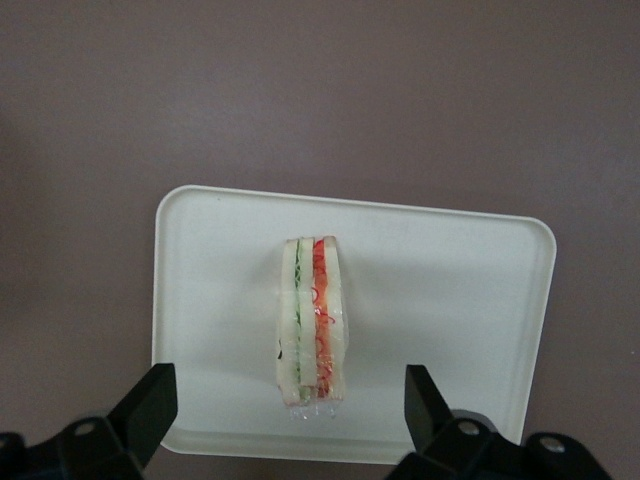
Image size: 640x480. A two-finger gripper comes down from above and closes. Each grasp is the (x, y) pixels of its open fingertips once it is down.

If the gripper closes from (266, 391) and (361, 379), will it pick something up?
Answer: Yes

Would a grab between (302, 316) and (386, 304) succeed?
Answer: No

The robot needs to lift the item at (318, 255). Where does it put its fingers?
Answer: [[269, 343], [351, 346]]

